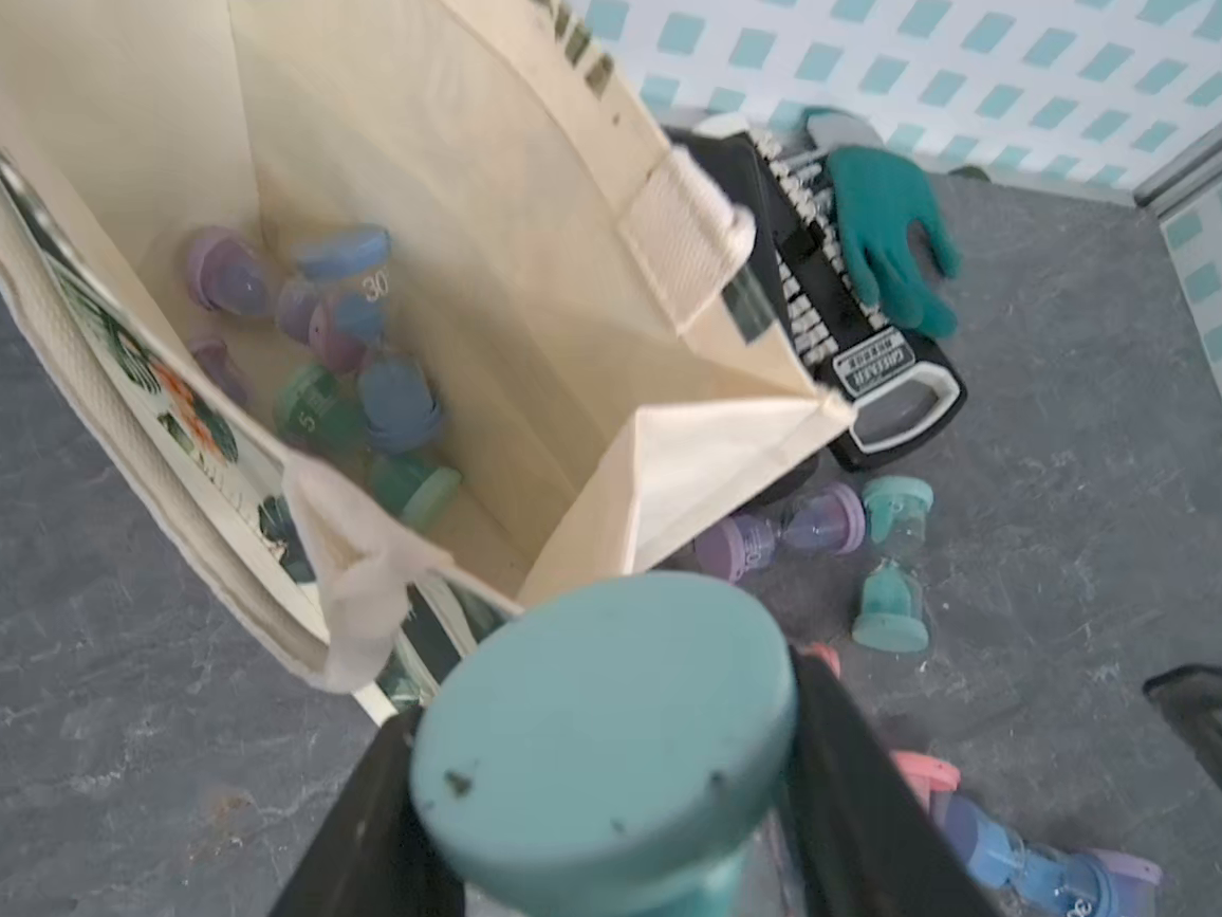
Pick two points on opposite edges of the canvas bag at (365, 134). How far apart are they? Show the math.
True span ≈ 17.2 cm
Edges: (44, 362), (557, 0)
Apparent span = sqrt((557 - 44)^2 + (362 - 0)^2) = 628 px
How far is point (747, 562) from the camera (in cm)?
44.7
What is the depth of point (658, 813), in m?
0.07
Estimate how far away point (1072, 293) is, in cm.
64.0
